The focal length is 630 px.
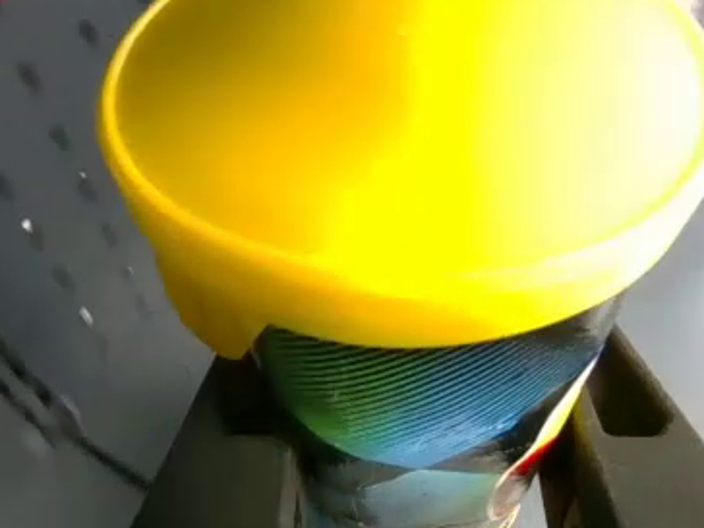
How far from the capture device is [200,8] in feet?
0.25

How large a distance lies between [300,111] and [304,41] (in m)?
0.01

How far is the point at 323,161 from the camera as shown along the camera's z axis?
0.200 ft

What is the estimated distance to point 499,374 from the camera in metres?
0.06

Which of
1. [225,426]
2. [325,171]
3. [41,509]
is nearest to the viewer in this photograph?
[325,171]

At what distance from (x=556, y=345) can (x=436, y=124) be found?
0.03 metres

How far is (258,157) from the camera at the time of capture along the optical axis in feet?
0.20

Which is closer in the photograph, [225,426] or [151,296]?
[225,426]

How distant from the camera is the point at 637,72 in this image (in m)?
0.07

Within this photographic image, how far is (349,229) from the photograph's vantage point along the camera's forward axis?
0.186 feet

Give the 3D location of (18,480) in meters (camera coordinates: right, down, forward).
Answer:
(-0.135, 0.088, 0.259)

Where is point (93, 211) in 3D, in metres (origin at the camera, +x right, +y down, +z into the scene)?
(-0.100, -0.020, 0.247)

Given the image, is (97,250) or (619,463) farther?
(97,250)

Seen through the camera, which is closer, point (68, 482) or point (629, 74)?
point (629, 74)

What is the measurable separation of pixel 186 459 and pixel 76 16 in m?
0.18

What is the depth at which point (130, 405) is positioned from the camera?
0.912ft

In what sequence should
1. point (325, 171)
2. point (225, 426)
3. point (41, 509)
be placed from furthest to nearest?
point (41, 509) → point (225, 426) → point (325, 171)

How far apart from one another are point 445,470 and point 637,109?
4.6 cm

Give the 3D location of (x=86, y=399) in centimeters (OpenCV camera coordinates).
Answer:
(-11.6, 5.9, 27.8)

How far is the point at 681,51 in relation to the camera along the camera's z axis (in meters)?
0.07

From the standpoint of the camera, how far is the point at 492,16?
71 mm
